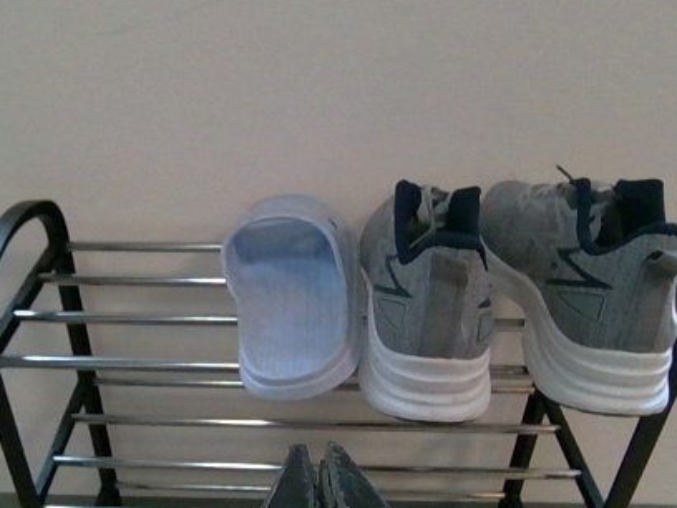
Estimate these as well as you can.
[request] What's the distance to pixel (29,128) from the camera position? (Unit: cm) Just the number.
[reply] 56.0
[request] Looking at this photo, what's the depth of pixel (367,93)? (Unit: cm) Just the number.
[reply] 56.8
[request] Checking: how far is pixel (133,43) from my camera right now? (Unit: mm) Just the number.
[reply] 534
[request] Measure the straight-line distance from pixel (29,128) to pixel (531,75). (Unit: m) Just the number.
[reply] 0.425
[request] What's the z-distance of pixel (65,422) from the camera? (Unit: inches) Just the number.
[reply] 23.4
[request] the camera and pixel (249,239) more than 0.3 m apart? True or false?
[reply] true
